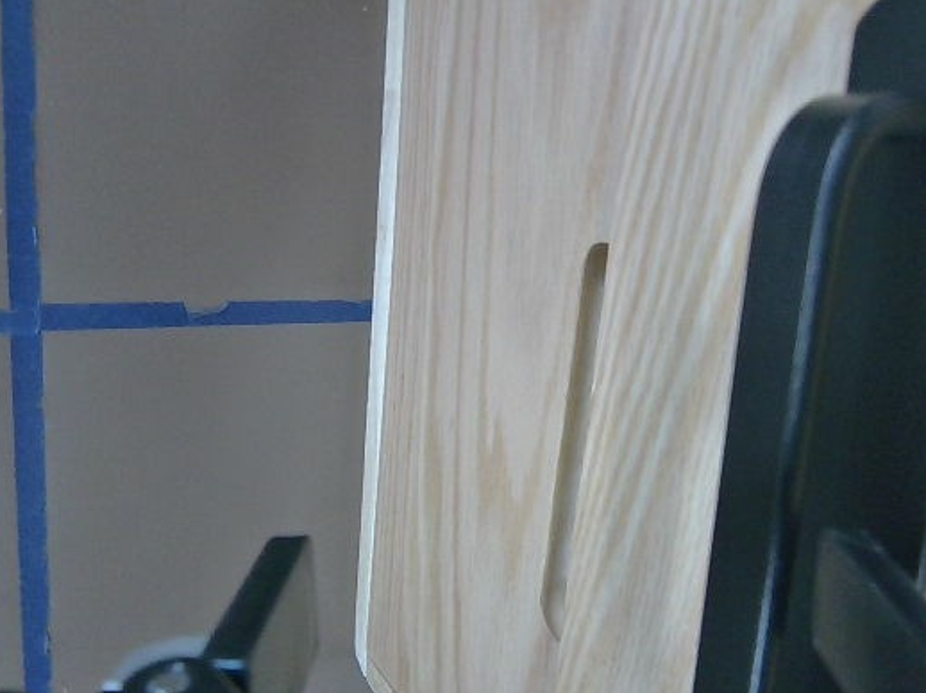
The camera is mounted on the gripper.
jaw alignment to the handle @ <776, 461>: right: 0.032m / up: 0.026m
